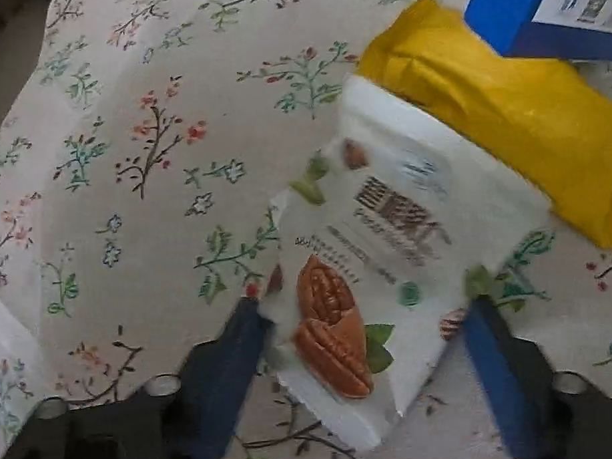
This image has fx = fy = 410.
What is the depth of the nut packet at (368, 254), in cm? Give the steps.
Actual span ≈ 9.1 cm
Edges: (279, 379), (457, 133)
Span in the image = √((457 - 279)² + (379 - 133)²) = 304 px
Distance from the camera = focal length · actual span / span in the image = 410 · 9.1 / 304 = 12.3 cm
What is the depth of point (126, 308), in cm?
13.5
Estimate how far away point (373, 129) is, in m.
0.13
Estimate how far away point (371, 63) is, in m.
0.15
